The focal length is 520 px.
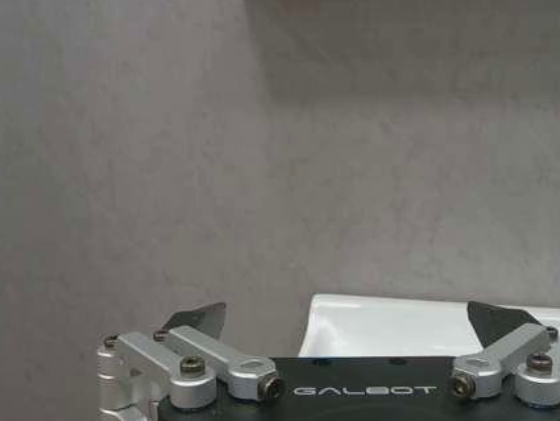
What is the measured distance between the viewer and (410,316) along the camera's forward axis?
1.999 feet

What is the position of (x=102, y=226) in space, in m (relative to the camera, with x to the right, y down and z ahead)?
(-0.237, 0.021, 0.714)

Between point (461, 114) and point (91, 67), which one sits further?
point (91, 67)

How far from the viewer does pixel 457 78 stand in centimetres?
53.8

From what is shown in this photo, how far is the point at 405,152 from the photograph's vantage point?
1.894 feet

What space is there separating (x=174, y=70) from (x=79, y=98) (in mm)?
136

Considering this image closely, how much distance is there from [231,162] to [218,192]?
42 millimetres

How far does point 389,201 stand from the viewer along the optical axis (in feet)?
1.97

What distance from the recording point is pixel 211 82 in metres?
0.61

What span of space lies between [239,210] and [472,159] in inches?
11.31

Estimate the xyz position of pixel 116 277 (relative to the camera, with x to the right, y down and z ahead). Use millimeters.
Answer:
(-223, 92, 733)

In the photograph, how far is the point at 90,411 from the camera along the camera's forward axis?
822mm

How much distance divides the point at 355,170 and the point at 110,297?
0.39 meters

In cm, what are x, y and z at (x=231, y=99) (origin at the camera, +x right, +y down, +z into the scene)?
(-5.7, -13.1, 61.3)

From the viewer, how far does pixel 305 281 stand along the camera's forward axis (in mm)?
660

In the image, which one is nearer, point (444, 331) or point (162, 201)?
point (444, 331)

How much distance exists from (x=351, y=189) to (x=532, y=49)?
0.25m

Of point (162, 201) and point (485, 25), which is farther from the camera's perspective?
point (162, 201)

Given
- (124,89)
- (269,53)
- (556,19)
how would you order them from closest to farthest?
(556,19), (269,53), (124,89)

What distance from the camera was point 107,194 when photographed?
697 millimetres

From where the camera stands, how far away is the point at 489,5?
509mm

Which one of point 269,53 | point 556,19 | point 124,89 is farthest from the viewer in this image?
point 124,89

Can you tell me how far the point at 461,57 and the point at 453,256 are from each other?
0.751 feet
